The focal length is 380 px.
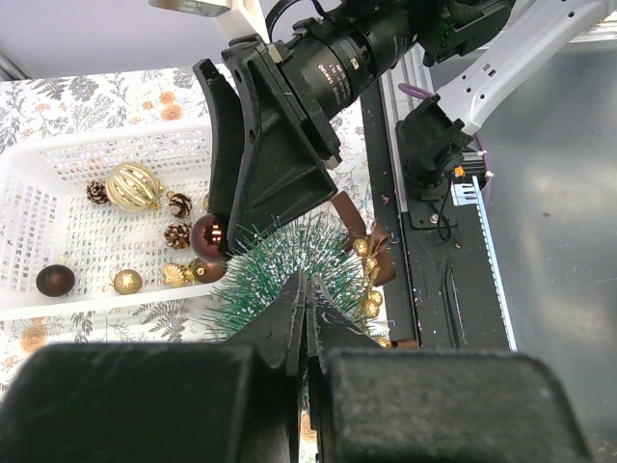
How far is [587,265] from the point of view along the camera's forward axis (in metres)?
0.550

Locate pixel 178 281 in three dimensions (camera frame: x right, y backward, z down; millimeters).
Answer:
(-189, -541, 66)

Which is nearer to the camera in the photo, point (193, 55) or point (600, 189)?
point (600, 189)

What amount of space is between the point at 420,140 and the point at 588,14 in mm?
206

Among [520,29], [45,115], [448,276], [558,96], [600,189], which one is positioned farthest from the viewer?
[45,115]

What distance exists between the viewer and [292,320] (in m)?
0.095

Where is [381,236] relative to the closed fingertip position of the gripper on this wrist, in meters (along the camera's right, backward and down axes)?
(0.062, -0.166, -0.018)

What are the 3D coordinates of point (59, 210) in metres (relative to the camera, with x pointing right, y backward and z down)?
(-0.420, -0.625, -0.041)

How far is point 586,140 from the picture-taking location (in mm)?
625

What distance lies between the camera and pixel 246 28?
218 mm

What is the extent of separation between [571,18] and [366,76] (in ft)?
0.957

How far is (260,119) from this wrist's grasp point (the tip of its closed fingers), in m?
0.107

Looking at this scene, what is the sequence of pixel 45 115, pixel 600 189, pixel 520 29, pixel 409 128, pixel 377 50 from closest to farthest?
pixel 377 50 < pixel 520 29 < pixel 409 128 < pixel 600 189 < pixel 45 115

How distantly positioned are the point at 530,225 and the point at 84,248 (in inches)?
27.71

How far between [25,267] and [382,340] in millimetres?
530

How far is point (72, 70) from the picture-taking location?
2.509 feet

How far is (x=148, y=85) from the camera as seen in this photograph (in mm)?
713

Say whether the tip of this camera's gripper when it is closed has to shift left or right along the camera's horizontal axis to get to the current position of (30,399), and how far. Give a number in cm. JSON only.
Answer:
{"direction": "left", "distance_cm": 2.2}

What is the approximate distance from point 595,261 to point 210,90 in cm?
58.9

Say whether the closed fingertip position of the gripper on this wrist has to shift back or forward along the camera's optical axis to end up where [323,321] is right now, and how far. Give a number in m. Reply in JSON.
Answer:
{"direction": "back", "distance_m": 0.055}

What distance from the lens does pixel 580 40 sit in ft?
2.298

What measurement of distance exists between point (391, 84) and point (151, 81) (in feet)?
1.494

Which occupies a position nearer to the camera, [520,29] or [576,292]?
[520,29]

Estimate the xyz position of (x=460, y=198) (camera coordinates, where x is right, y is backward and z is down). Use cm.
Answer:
(23.9, -59.5, -5.8)

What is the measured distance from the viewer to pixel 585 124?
63.6cm

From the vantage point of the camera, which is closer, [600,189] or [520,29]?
[520,29]

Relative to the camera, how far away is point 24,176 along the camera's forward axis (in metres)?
0.563
